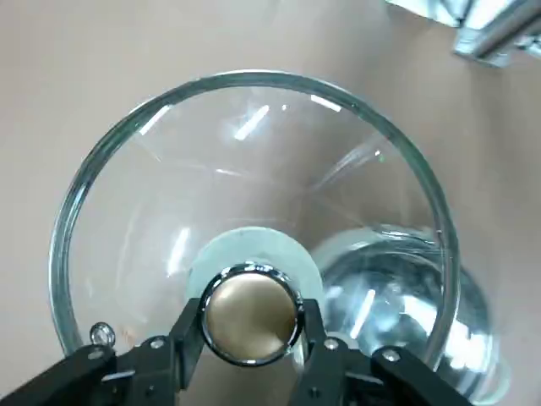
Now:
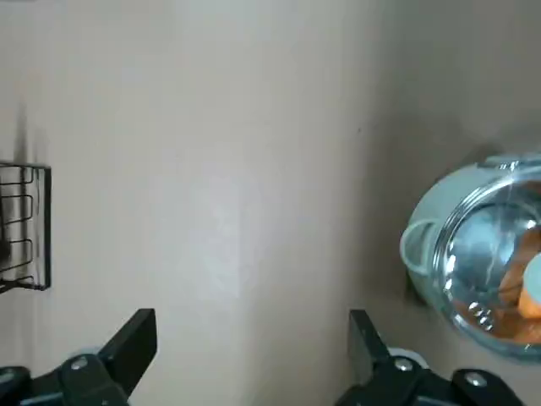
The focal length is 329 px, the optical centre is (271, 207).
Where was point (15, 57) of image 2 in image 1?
out of view
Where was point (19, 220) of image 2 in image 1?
out of view
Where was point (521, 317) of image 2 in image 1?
hidden
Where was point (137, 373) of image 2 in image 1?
on the gripper
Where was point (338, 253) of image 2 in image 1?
hidden
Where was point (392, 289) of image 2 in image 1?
hidden
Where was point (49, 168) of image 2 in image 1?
out of view
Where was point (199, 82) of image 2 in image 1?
[122, 64]
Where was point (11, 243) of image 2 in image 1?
out of view
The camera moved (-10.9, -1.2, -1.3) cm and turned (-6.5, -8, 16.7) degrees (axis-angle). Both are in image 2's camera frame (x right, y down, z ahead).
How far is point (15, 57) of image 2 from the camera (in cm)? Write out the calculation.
In image 1: out of view, so can't triangulate
Depth by eye ≈ 56.4 cm
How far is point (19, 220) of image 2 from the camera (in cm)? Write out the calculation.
In image 1: out of view, so can't triangulate
Depth by eye ≈ 59.9 cm
